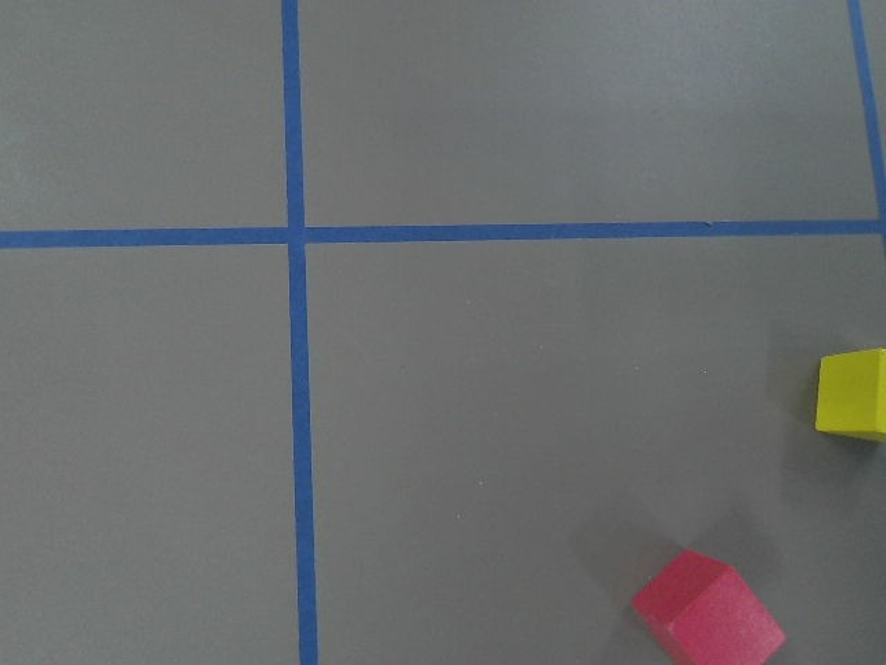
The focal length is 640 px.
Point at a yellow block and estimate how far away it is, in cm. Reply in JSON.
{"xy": [850, 377], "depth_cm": 39.0}
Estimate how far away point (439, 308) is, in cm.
38.8
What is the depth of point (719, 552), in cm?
39.5
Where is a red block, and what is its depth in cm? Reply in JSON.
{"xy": [699, 608], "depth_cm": 33.8}
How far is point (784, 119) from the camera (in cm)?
43.6
